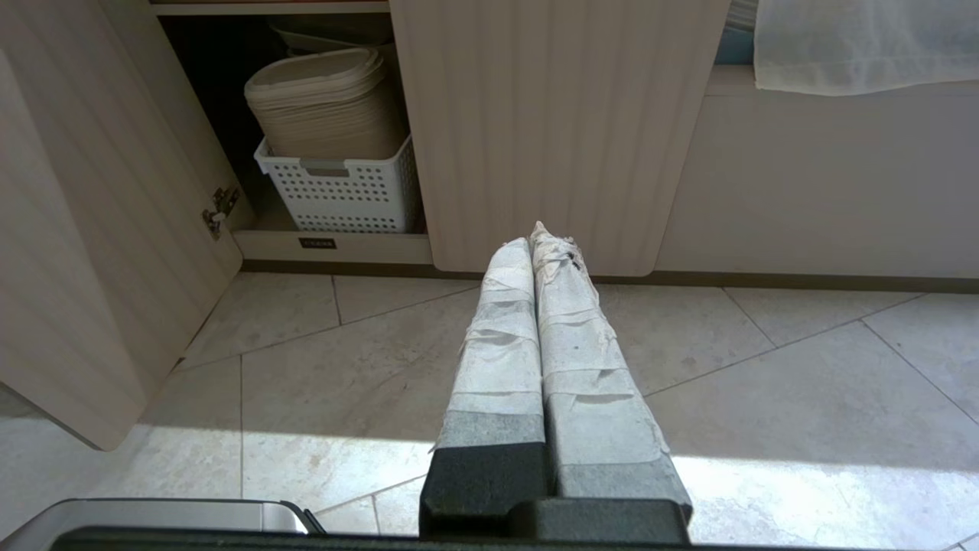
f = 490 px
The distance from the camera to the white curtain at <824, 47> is 0.633 meters.
